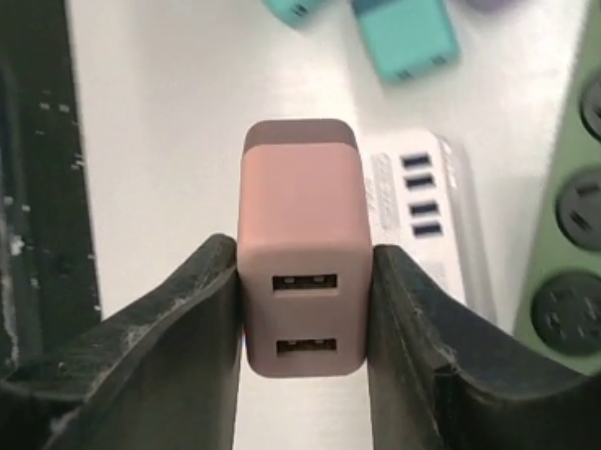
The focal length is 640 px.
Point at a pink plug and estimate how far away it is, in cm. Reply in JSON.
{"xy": [307, 199], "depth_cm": 12.9}
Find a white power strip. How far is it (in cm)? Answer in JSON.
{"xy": [434, 203], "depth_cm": 28.7}
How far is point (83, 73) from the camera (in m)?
0.39
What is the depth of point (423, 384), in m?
0.07
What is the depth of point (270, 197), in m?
0.13
